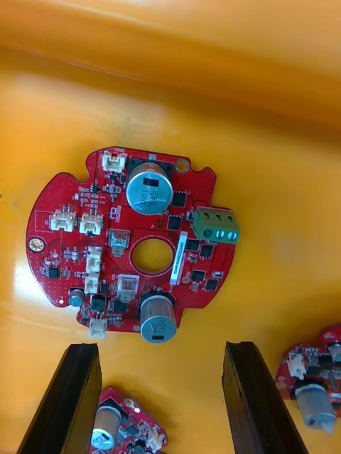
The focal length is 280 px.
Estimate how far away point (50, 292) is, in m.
0.132
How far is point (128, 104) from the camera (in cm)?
10.9
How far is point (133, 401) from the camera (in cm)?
16.7
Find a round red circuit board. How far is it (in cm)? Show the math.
Position in the image: (131, 248)
Opposite edges: (26, 230), (232, 261)
Apparent size = √((232 − 26)² + (261 − 230)²) = 208 px
Physical size ≈ 9.3 cm
Distance = focal length × physical size ÷ apparent size = 280 × 9.3 ÷ 208 = 12.5 cm
